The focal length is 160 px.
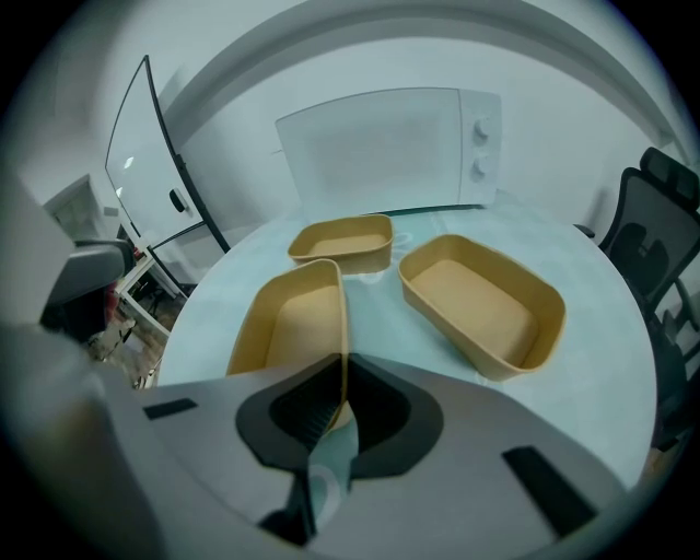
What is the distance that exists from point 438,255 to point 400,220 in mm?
162

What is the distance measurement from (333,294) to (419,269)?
0.114 m

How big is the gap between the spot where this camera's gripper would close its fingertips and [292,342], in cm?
8.3

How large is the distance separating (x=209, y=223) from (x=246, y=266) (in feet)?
1.659

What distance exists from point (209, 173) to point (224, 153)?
0.198 meters

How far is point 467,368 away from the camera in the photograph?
12.0 cm

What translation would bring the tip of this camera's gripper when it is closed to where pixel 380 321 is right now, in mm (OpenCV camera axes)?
(41, -3, 75)

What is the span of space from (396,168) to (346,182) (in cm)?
10.5

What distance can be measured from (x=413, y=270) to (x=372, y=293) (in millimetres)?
61

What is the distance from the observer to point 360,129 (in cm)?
24.3

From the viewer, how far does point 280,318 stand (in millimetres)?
192

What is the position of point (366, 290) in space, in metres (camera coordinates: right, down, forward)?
(0.023, 0.019, 0.219)

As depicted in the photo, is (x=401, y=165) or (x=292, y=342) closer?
(x=292, y=342)

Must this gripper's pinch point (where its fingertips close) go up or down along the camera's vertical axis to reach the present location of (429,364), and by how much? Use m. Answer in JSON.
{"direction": "down", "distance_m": 0.029}

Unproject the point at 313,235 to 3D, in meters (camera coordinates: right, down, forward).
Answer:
(-0.071, -0.080, 0.318)

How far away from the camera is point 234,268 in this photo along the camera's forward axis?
35.2 cm

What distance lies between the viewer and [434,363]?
0.438ft

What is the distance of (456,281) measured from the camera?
187 mm

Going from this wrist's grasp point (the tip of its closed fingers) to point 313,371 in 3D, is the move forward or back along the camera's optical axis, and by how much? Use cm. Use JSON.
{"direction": "back", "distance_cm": 2.2}

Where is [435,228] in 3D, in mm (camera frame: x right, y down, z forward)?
(167, -94, 293)

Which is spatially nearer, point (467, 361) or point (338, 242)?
point (467, 361)

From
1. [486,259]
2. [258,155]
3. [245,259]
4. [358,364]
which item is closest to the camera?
[358,364]

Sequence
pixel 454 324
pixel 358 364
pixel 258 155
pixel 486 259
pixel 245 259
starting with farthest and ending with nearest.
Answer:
pixel 258 155, pixel 245 259, pixel 486 259, pixel 454 324, pixel 358 364

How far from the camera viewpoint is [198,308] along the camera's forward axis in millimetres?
270

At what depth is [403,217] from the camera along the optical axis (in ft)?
1.150

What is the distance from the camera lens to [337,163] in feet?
0.958

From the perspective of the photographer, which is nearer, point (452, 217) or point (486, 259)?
point (486, 259)
